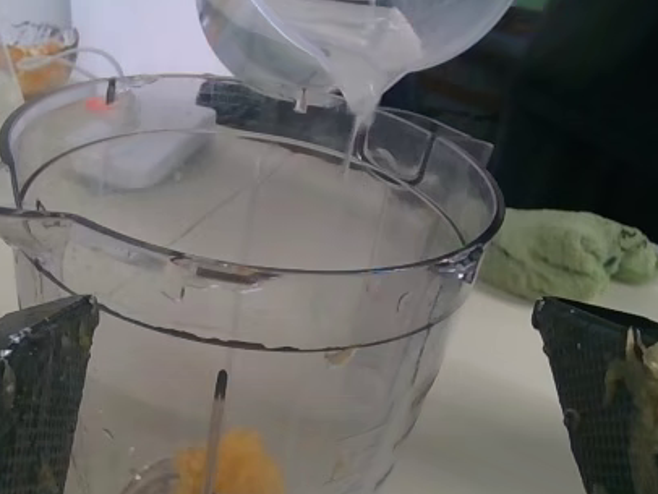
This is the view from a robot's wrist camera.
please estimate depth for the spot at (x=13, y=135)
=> approx. 14.4 cm
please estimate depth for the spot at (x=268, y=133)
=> approx. 22.2 cm
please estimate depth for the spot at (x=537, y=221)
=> approx. 51.7 cm
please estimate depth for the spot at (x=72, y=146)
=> approx. 17.6 cm
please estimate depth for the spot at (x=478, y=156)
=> approx. 19.6 cm
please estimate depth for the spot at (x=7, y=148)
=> approx. 14.0 cm
